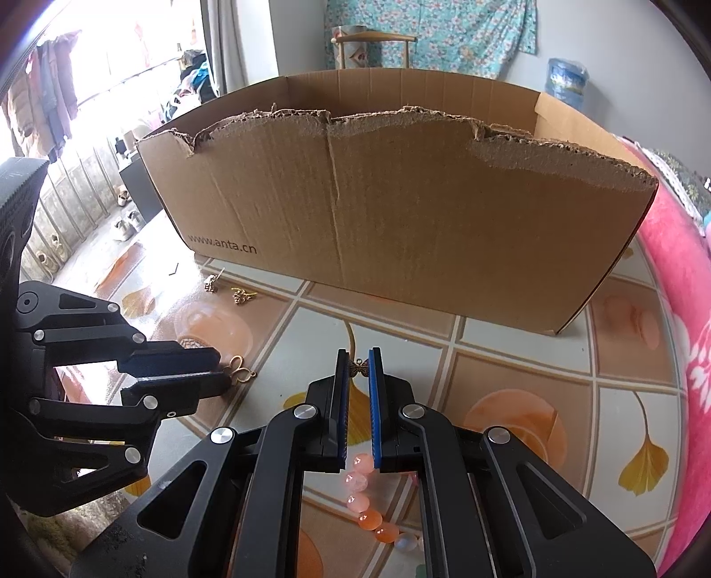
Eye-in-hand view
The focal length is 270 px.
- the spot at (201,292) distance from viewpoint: 19 centimetres
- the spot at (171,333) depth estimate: 16 centimetres
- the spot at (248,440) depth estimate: 7 centimetres
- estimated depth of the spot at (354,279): 17 centimetres
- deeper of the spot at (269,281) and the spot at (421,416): the spot at (269,281)
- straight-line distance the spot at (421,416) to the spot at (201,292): 18 centimetres
